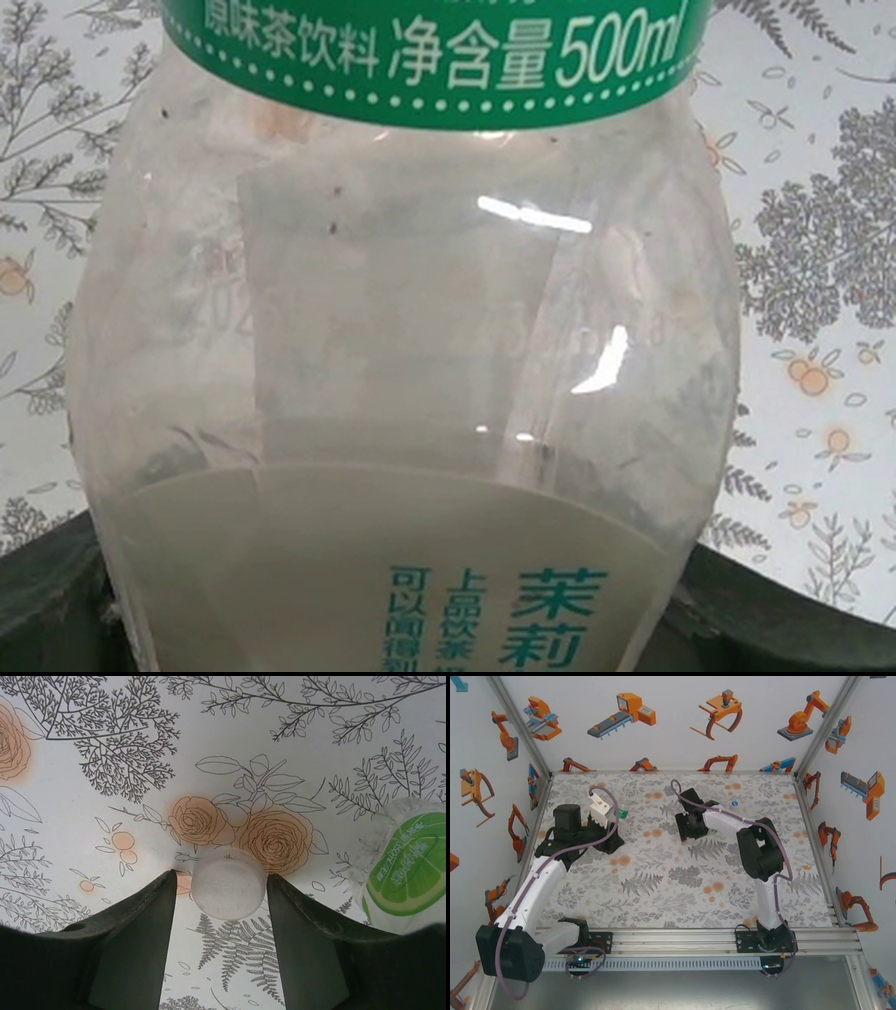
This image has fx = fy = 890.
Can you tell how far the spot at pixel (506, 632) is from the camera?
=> Its depth is about 0.074 m.
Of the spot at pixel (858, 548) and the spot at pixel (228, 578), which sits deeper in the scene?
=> It's the spot at pixel (858, 548).
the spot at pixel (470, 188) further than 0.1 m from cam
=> No.
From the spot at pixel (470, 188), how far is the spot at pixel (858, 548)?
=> My estimate is 0.336 m.
